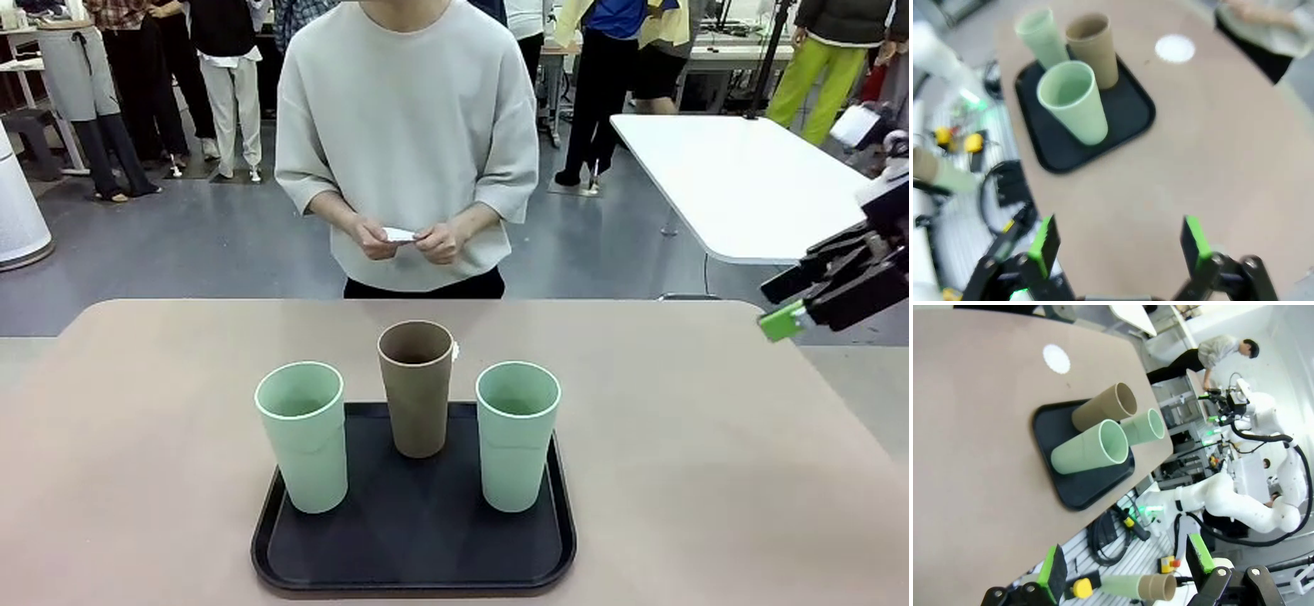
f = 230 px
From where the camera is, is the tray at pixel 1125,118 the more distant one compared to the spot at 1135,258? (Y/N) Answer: Y
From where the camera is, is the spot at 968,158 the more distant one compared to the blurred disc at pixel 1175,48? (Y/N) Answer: Y
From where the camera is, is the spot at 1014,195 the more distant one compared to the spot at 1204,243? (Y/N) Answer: Y
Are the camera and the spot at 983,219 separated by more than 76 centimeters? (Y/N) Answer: N
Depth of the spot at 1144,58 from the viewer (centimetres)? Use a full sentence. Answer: The estimated depth of the spot at 1144,58 from the camera is 50.6 centimeters.
